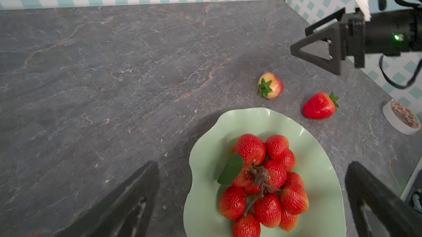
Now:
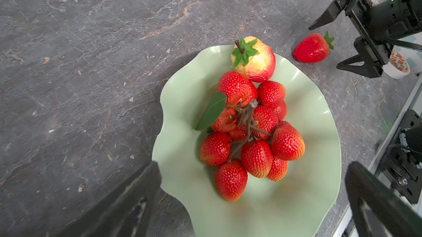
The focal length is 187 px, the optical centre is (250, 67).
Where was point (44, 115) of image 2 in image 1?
[103, 167]
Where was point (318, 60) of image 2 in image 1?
[325, 117]
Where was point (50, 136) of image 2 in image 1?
[105, 185]
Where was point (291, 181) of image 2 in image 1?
out of view
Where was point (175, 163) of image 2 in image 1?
[201, 215]
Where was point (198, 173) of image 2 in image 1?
[218, 227]
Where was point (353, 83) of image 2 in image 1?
[361, 139]
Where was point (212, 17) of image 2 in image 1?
[231, 79]
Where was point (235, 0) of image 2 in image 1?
[251, 63]
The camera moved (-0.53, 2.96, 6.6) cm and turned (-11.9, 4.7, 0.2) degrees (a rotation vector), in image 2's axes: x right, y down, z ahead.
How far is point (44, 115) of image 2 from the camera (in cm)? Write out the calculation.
Same point in image 1: (103, 167)
Lens distortion: small, but non-square pixels can throw off triangulation
Depth by eye ≈ 20.9 cm
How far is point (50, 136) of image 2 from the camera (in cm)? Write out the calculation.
Same point in image 1: (105, 185)
Lens distortion: small, but non-square pixels can throw off triangulation
Depth by eye ≈ 20.1 cm
